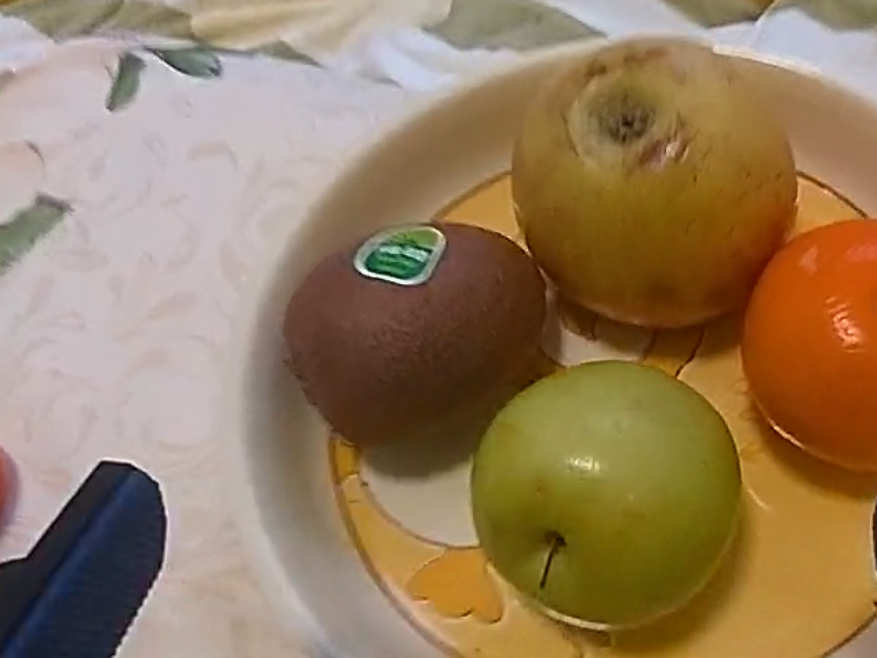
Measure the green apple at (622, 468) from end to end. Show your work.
True size ≈ 5.2 cm
Endpoints: (531, 601), (682, 383)
Size in pixels = √((682 − 531)² + (601 − 383)²) = 265 px
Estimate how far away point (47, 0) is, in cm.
77.5
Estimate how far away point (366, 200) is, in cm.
23.7
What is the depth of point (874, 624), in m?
0.161
